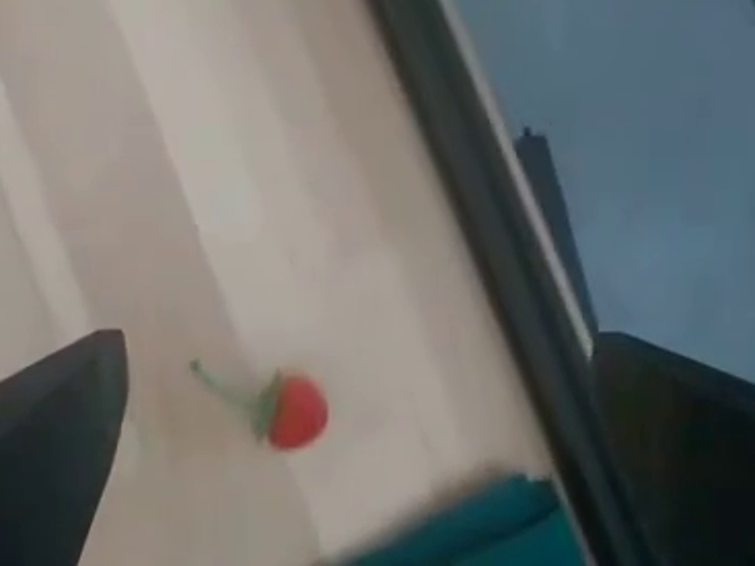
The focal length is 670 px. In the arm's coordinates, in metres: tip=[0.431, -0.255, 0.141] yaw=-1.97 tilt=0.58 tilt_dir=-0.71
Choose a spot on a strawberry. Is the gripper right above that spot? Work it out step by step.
Strawberry: at (289, 408)
Spot straight below the gripper: (233, 387)
Error right in the picture ≈ 0.018 m
Error up in the picture ≈ -0.007 m
Picture right, in the arm's axes = (cos(yaw), sin(yaw)) = (cos(-1.97), sin(-1.97)) = (-0.389, -0.921)
Picture up, in the arm's axes = (-sin(yaw), cos(yaw)) = (0.921, -0.389)
Move = error right × picture right + error up × picture up = 0.018 × (-0.389, -0.921) + (-0.007) × (0.921, -0.389) = (-0.013, -0.014) m
New position = tip + move = (0.431, -0.255) + (-0.013, -0.014) = (0.418, -0.269) m
Distance to move = √((-0.013)² + (-0.014)²) = 0.019 m
Lined up (within 0.02 m)? 0.019 < 0.02, so yes
